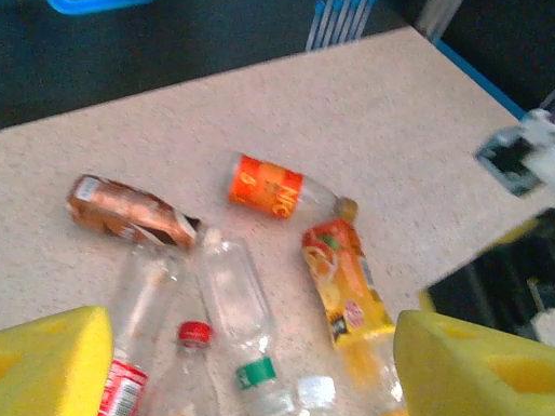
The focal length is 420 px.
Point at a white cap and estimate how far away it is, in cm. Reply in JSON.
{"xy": [316, 388], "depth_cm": 36.5}
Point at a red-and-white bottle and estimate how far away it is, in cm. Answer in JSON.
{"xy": [149, 282], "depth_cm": 39.6}
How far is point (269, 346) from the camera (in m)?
0.380
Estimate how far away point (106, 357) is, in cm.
9.2
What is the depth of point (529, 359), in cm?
6.8
